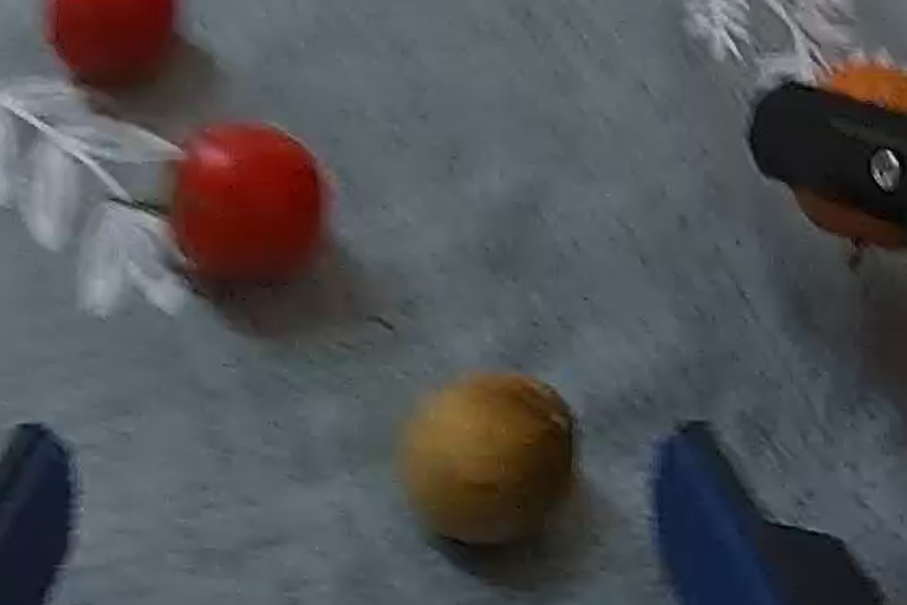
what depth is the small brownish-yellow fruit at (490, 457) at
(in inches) Around 5.3 inches.
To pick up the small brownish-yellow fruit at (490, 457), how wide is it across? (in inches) Around 1.0 inches.
